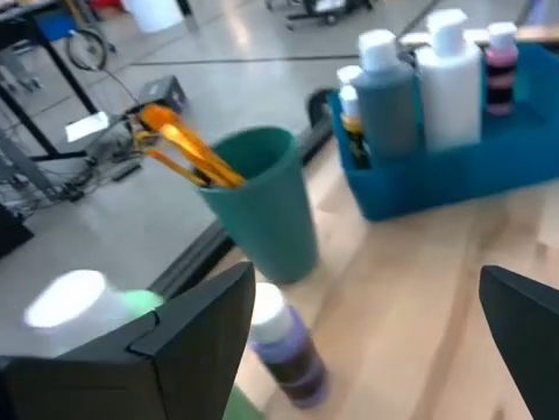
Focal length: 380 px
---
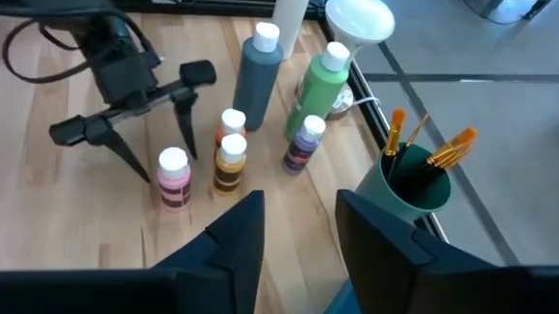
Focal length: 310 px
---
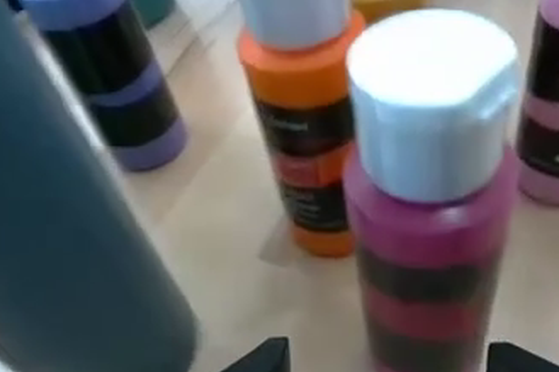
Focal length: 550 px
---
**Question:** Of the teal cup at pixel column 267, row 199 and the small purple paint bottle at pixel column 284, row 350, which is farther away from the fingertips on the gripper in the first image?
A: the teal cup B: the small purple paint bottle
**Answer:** A: the teal cup

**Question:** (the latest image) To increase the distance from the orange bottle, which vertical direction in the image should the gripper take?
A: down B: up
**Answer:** A: down

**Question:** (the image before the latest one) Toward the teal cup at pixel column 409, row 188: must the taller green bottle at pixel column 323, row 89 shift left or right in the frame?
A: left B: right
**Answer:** B: right

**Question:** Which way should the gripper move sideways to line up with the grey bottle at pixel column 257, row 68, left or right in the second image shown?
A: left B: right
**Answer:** A: left

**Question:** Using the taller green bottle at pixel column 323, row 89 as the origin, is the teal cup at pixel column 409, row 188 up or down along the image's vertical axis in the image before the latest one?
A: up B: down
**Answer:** B: down

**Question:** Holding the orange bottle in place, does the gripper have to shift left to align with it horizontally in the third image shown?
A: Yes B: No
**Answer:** A: Yes

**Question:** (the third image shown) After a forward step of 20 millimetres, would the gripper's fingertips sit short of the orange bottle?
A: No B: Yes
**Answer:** B: Yes

